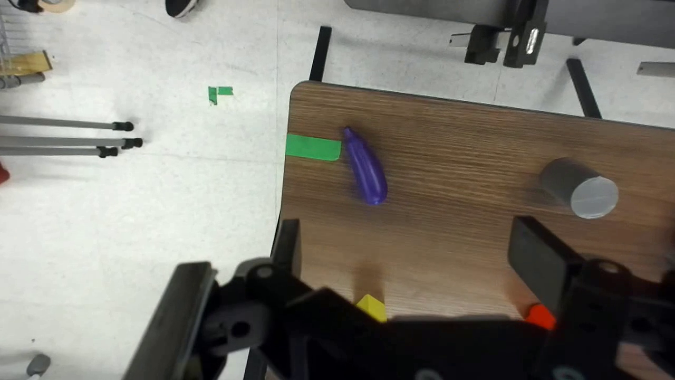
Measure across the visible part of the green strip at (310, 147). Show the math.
True span: about 6.2 cm
Edge pixels: (285, 144), (340, 151)
Apparent span = sqrt((340 - 285)^2 + (151 - 144)^2) = 55 px
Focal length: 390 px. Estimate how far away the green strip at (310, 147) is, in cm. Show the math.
Distance = focal length * true span / apparent span = 390 * 6.2 / 55 = 44.0 cm
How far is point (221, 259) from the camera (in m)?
1.320
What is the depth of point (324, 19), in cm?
101.0
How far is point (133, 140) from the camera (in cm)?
113.0
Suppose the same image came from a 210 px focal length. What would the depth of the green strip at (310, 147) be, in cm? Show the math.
Distance = focal length * true span / apparent span = 210 * 6.2 / 55 = 23.7 cm
